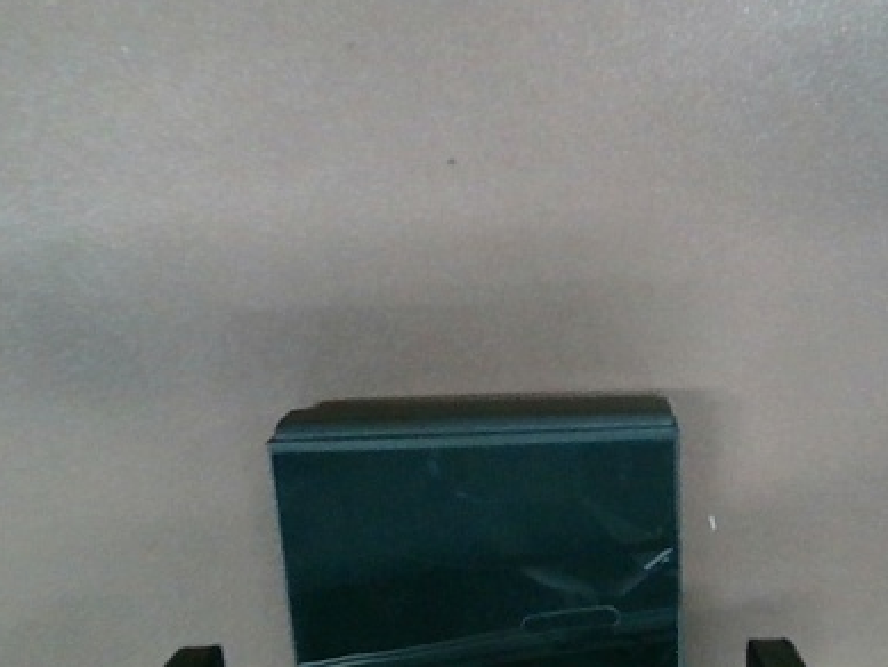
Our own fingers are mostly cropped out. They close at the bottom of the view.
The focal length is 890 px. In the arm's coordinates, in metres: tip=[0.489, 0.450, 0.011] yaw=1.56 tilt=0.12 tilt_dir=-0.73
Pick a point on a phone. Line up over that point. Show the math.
Phone: pixel (475, 615)
Going straight down, the gripper lands at: (487, 658)
Error right in the image ~ -0.001 m
Error up in the image ~ 0.012 m
Image right, in the arm's axes = (cos(yaw), sin(yaw)) = (cos(1.56), sin(1.56)) = (0.011, 1.000)
Image up, in the arm's axes = (-sin(yaw), cos(yaw)) = (-1.000, 0.011)
Move = error right * image right + error up * image up = -0.001 * (0.011, 1.000) + 0.012 * (-1.000, 0.011) = (-0.012, -0.001) m
Goal = tip + move = (0.489, 0.450) + (-0.012, -0.001) = (0.477, 0.449) m
Length of the move = sqrt((-0.012)**2 + (-0.001)**2) = 0.012 m
Lined up already (within 0.02 m)? 0.012 < 0.02, so yes
